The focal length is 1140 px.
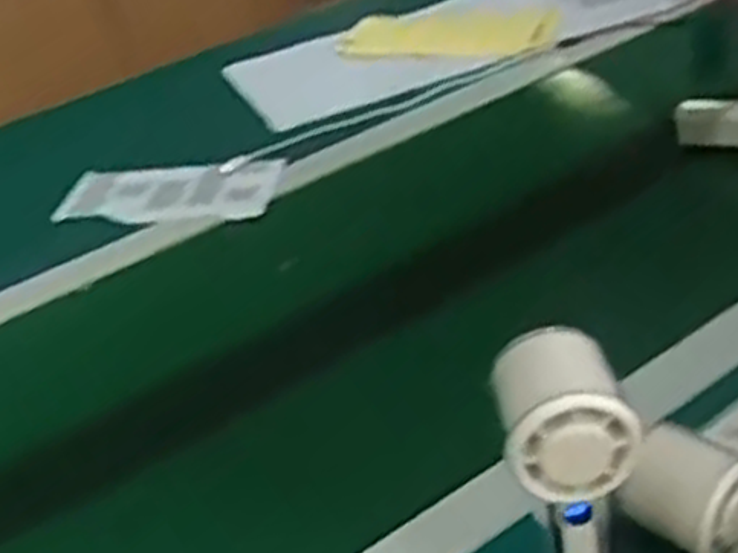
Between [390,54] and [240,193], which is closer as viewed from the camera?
[240,193]

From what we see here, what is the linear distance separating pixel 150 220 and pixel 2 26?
4.774 ft

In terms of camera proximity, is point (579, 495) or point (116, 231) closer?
point (579, 495)

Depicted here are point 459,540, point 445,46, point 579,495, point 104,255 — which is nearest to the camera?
point 579,495

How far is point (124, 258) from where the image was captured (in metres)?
0.991

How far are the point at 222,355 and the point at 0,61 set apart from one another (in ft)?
4.626

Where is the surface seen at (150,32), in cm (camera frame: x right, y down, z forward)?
(-39.4, -44.1, 205.6)

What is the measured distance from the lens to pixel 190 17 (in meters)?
2.018

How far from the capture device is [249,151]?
3.498ft

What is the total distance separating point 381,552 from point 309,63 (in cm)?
71.8

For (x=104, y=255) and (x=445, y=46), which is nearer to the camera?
(x=104, y=255)

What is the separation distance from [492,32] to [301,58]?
21.8 cm

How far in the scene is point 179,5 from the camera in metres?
2.011

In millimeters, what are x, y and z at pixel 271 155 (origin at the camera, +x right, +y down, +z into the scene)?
(-90, -112, 1050)

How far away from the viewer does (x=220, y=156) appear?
42.55 inches

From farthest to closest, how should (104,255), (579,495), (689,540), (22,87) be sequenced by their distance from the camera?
(22,87)
(104,255)
(689,540)
(579,495)

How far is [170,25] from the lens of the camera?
2.035 meters

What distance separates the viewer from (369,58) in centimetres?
123.7

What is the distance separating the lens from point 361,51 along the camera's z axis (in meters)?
1.235

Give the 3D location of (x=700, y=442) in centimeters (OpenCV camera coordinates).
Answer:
(16.9, 8.4, 58.2)

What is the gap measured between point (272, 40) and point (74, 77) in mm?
1057

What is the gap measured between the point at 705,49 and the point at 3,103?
5.086 ft

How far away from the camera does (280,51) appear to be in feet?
4.103
